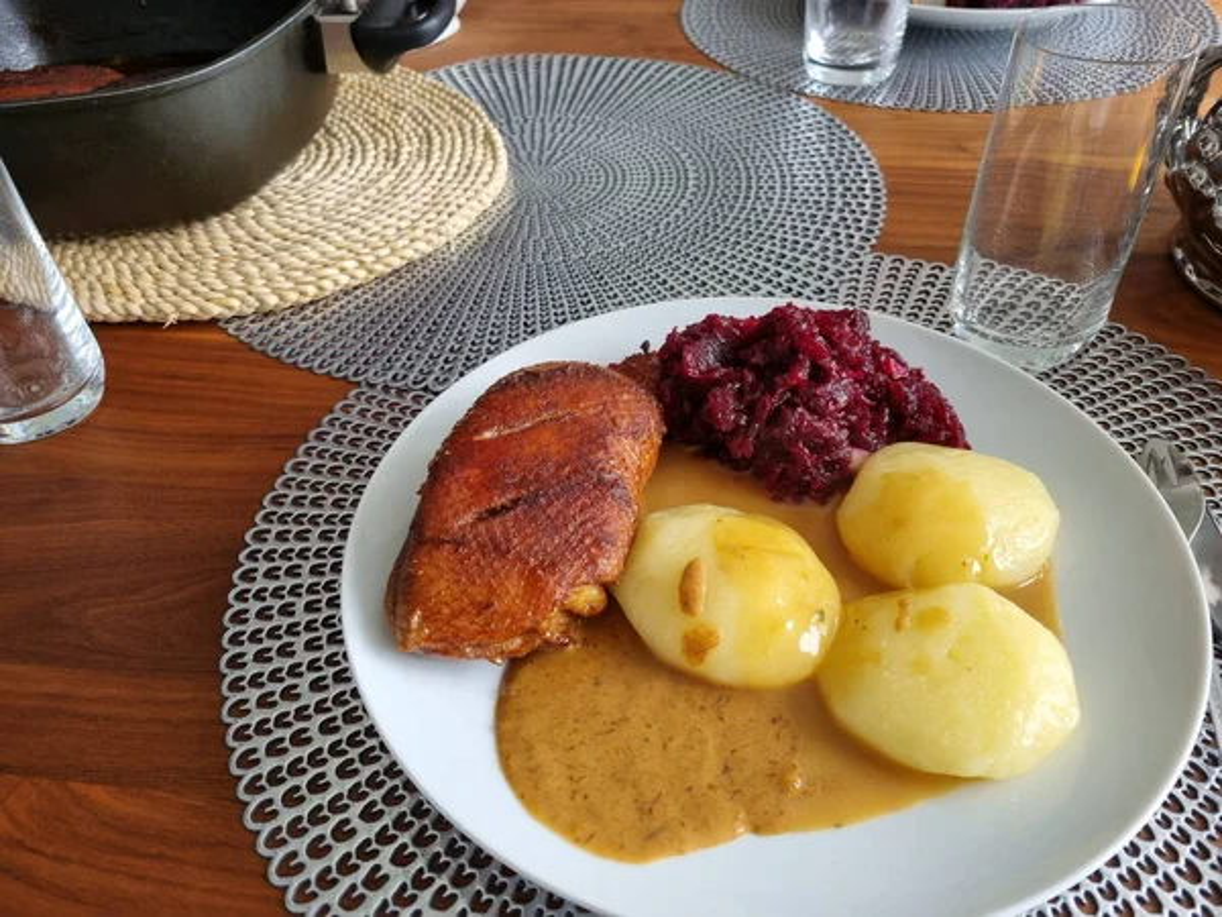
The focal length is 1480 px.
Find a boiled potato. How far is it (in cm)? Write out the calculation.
Pixel: (950, 681)
Opposite edges: (827, 655), (1078, 710)
Span in pixels = sqrt((1078 - 827)**2 + (710 - 655)**2) = 257 px
True span ~ 7.9 cm
Depth = focal length * true span / span in pixels = 1480 * 7.9 / 257 = 45.5 cm
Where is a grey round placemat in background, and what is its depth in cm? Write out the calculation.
Pixel: (607, 214)
Opposite edges: (241, 337), (852, 135)
Span in pixels = sqrt((852 - 241)**2 + (337 - 135)**2) = 644 px
True span ~ 32.9 cm
Depth = focal length * true span / span in pixels = 1480 * 32.9 / 644 = 75.6 cm
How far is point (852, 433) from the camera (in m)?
0.56
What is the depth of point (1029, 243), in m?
0.64
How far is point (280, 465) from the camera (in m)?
0.60
